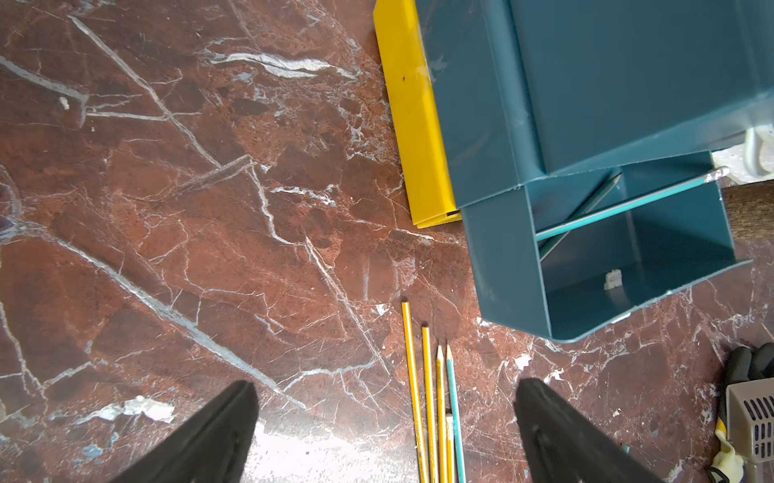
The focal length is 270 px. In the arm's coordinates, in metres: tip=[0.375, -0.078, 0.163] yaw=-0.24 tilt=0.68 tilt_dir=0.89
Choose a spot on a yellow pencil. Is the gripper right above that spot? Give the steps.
Yellow pencil: pixel (406, 310)
Spot straight below the gripper: (328, 325)
Offset right in the image ≈ 0.073 m
Offset up in the image ≈ 0.009 m
Image right, in the arm's axes = (cos(yaw), sin(yaw)) = (cos(-0.24), sin(-0.24)) = (0.971, -0.238)
Image up, in the arm's axes = (-sin(yaw), cos(yaw)) = (0.238, 0.971)
Move = offset right · image right + offset up · image up = 0.073 · (0.971, -0.238) + 0.009 · (0.238, 0.971) = (0.073, -0.009) m
Goal = tip + move = (0.375, -0.078) + (0.073, -0.009) = (0.448, -0.087) m
Distance to move = √(0.073² + (-0.009)²) = 0.074 m
Lined up (within 0.02 m)? 0.074 ≥ 0.02, so no
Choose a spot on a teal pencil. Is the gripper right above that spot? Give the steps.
Teal pencil: pixel (450, 361)
Spot straight below the gripper: (328, 325)
Offset right in the image ≈ 0.119 m
Offset up in the image ≈ -0.039 m
Image right, in the arm's axes = (cos(yaw), sin(yaw)) = (cos(-0.24), sin(-0.24)) = (0.971, -0.238)
Image up, in the arm's axes = (-sin(yaw), cos(yaw)) = (0.238, 0.971)
Move = offset right · image right + offset up · image up = 0.119 · (0.971, -0.238) + (-0.039) · (0.238, 0.971) = (0.106, -0.066) m
Goal = tip + move = (0.375, -0.078) + (0.106, -0.066) = (0.481, -0.144) m
Distance to move = √(0.106² + (-0.066)²) = 0.125 m
Lined up (within 0.02 m)? 0.125 ≥ 0.02, so no
